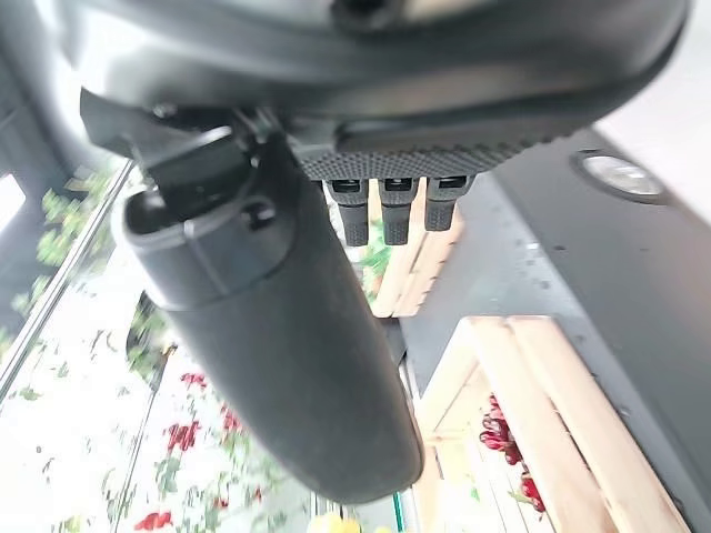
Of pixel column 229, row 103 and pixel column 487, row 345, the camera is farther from pixel column 487, row 345.
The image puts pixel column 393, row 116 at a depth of 4.8 cm.
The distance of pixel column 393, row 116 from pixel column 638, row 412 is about 47.2 cm.
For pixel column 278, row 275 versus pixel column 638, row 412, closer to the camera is pixel column 278, row 275.
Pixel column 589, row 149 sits 69.5 cm from the camera.
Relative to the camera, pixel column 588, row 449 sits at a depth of 34.6 cm.
